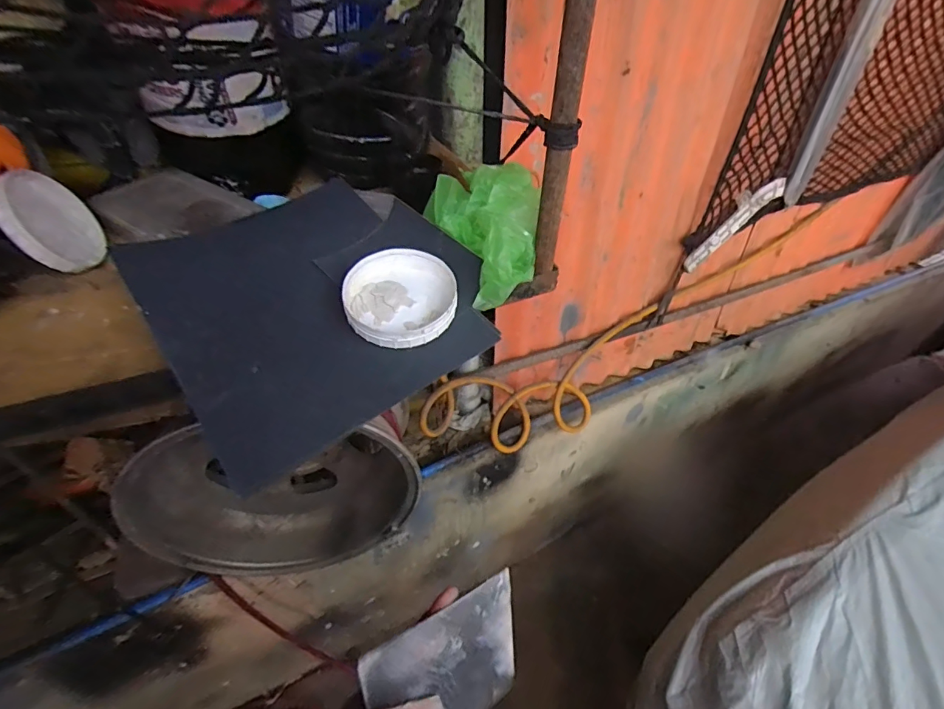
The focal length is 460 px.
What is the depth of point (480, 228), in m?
0.402
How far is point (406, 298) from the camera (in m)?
0.390
